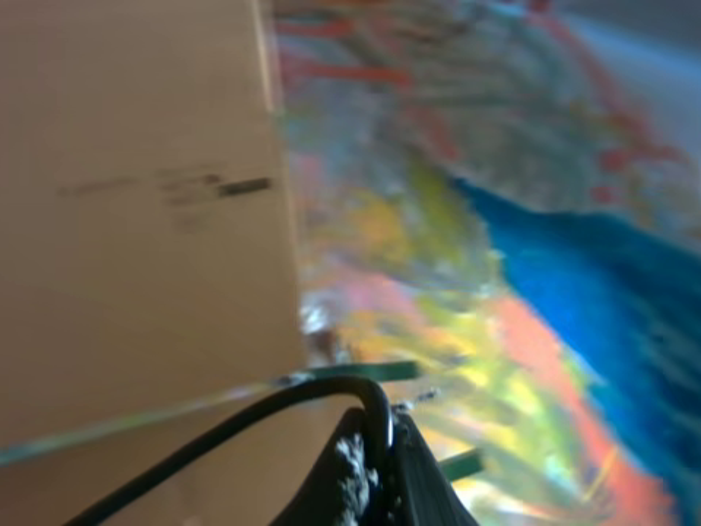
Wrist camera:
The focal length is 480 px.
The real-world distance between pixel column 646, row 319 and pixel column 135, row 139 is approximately 1.182 m.
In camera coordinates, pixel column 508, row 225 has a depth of 1.317 m.
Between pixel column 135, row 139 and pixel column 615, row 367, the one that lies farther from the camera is pixel column 615, row 367.
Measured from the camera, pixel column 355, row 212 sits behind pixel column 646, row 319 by 0.225 m.
